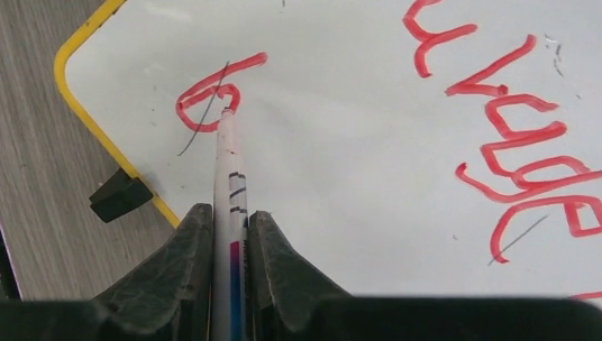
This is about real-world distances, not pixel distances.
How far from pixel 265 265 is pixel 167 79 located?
137mm

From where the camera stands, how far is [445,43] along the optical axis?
176 mm

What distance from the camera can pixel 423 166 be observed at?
203 millimetres

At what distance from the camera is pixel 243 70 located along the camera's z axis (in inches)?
7.87

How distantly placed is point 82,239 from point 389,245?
0.552ft

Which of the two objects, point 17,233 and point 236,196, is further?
point 17,233

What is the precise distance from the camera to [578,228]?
201 millimetres

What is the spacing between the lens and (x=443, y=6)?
17.0cm

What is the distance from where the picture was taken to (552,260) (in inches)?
8.30

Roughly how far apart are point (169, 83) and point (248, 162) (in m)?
0.051

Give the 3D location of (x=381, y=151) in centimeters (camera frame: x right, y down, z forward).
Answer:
(3.2, -0.8, 20.4)

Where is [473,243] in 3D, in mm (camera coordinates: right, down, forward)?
(72, 31, 216)

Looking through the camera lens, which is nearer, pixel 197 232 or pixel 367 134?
pixel 197 232

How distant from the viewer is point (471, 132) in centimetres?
19.1

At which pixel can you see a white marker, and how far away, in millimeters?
[228,180], 148 millimeters

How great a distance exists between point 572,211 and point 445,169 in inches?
1.91

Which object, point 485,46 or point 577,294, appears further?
point 577,294

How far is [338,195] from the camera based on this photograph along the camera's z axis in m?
0.221
